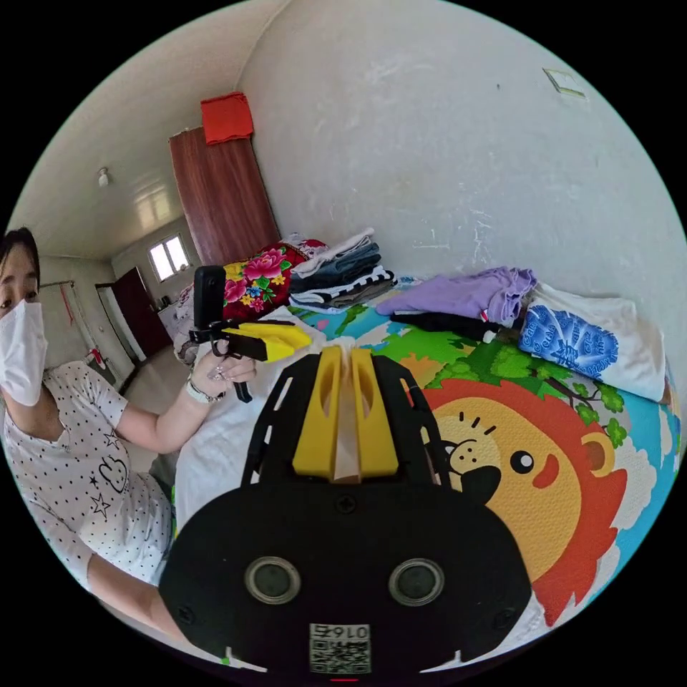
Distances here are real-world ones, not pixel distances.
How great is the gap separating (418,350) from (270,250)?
4.627 feet

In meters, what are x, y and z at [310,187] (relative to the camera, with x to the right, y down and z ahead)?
(-0.270, -1.240, 1.246)

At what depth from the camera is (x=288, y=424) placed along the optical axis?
71mm

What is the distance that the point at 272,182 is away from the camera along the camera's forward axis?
1588 mm

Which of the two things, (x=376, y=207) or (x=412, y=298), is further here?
(x=376, y=207)

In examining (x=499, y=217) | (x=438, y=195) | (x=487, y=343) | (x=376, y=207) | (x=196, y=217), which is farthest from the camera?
(x=196, y=217)

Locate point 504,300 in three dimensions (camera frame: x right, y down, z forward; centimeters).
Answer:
(38.3, -11.5, 39.0)

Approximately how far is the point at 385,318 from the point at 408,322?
114 millimetres

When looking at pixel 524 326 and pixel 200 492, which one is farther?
pixel 524 326

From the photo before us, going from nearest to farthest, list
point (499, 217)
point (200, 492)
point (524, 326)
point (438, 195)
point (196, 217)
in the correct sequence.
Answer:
point (200, 492) → point (524, 326) → point (499, 217) → point (438, 195) → point (196, 217)

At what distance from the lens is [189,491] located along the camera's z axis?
0.868ft

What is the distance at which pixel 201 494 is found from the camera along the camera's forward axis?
25.8 centimetres

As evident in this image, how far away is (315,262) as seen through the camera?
87.5 centimetres

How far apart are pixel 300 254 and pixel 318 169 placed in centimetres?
66.0

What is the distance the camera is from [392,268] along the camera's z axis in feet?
3.703

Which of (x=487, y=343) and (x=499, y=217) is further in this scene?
(x=499, y=217)

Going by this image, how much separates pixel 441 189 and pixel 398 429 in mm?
1015

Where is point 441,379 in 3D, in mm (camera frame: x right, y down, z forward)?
(208, 68, 408)

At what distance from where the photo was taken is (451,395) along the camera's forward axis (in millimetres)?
363

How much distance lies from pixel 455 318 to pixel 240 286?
1271 mm

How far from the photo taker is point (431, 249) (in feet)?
2.875

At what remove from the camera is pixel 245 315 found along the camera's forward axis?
1.118m

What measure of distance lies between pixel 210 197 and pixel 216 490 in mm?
2375
